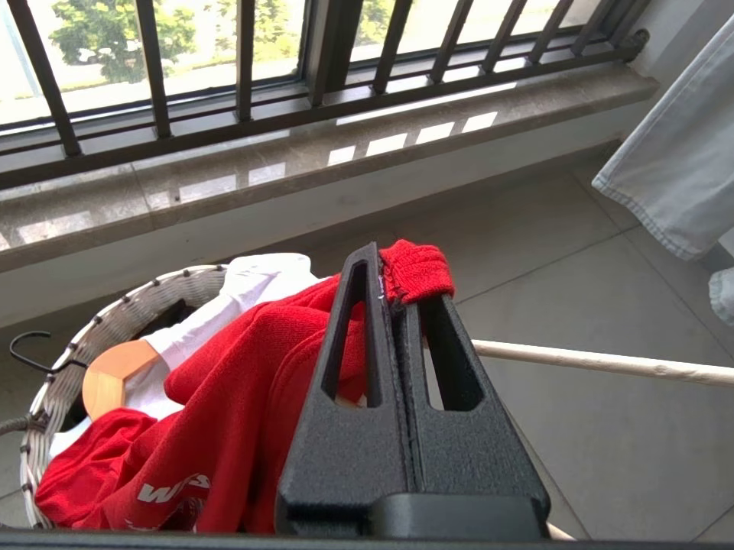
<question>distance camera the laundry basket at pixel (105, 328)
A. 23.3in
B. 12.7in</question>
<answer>A.</answer>
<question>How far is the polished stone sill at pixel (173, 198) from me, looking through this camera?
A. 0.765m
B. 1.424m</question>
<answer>A.</answer>
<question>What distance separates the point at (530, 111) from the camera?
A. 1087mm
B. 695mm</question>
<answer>A.</answer>
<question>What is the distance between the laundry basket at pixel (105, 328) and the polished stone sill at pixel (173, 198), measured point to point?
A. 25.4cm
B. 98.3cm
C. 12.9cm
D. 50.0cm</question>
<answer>A.</answer>
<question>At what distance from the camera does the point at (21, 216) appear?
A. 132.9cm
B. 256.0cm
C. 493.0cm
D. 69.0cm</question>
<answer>D.</answer>
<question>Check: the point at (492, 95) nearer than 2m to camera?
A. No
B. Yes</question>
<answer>B.</answer>
